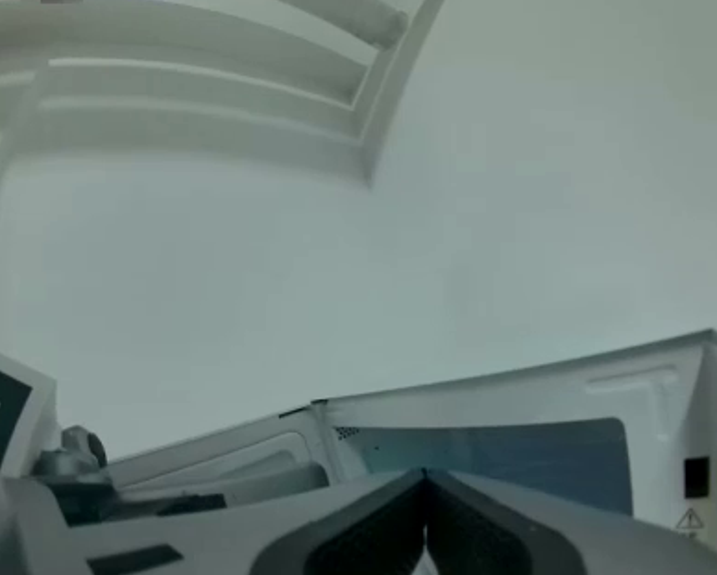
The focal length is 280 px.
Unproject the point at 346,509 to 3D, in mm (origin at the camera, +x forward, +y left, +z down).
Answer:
(67, 7, 63)

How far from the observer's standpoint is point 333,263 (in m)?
0.68

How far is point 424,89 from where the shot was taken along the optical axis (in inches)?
26.10

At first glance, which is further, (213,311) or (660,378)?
(213,311)

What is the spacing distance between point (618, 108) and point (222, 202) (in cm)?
75.3

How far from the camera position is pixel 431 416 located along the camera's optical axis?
0.554 feet

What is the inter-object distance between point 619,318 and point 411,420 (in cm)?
37.0

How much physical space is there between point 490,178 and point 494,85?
215 millimetres

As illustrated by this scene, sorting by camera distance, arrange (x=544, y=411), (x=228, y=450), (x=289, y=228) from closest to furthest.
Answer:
(x=544, y=411) < (x=228, y=450) < (x=289, y=228)

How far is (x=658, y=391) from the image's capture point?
0.213 feet

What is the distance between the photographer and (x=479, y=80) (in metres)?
0.52

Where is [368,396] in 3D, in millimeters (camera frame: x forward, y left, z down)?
(225, -6, 91)

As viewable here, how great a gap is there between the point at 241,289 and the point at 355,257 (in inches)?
11.53

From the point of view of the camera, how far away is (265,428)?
0.26 meters

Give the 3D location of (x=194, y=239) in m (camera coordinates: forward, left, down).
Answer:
(0.537, 0.319, -0.098)

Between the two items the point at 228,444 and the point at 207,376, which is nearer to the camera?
the point at 228,444

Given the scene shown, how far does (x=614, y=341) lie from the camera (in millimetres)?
300

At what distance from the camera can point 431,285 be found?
631mm

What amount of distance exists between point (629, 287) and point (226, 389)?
66.9cm

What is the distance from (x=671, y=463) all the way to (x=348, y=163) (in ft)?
3.07

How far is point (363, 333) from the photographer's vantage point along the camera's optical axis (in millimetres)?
641

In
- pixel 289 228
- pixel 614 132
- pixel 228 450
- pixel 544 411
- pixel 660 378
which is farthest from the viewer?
pixel 289 228

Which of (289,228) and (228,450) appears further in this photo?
(289,228)
